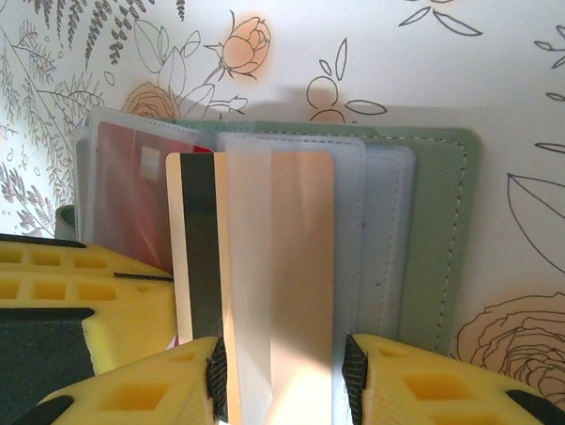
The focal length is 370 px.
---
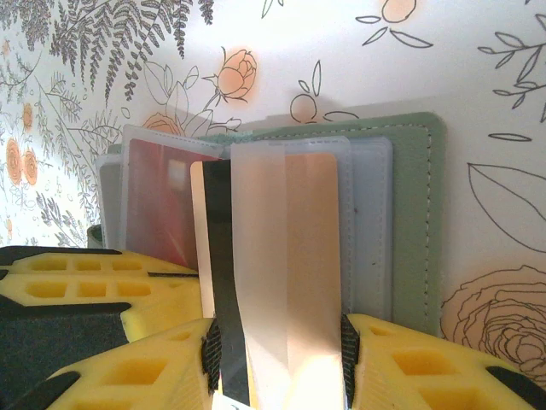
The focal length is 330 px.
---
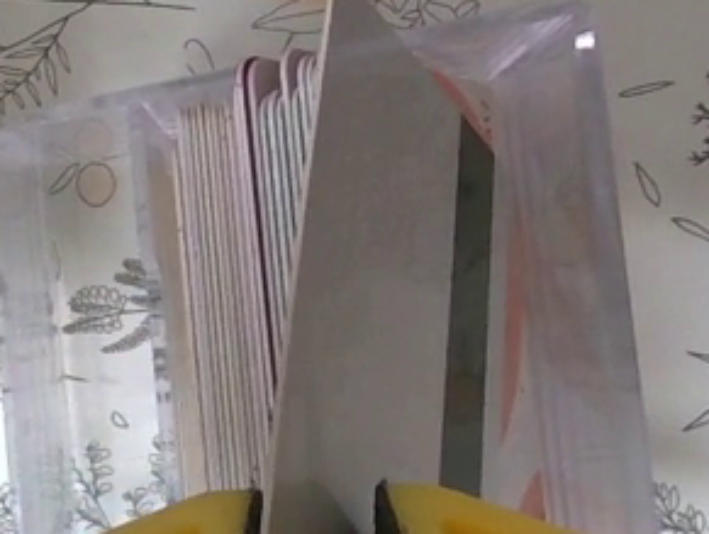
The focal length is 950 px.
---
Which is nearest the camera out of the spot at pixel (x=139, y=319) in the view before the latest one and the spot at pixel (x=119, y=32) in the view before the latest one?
spot at pixel (x=139, y=319) in the view before the latest one
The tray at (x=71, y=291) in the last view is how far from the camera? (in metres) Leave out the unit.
0.200
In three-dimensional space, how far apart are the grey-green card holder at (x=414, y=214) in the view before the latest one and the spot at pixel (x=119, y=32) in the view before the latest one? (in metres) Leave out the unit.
0.165
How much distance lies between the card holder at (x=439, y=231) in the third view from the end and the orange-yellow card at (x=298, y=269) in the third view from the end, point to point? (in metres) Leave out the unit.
0.034
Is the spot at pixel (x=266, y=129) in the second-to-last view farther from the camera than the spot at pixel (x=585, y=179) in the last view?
No
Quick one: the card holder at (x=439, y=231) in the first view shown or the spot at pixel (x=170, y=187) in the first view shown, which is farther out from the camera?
spot at pixel (x=170, y=187) in the first view shown
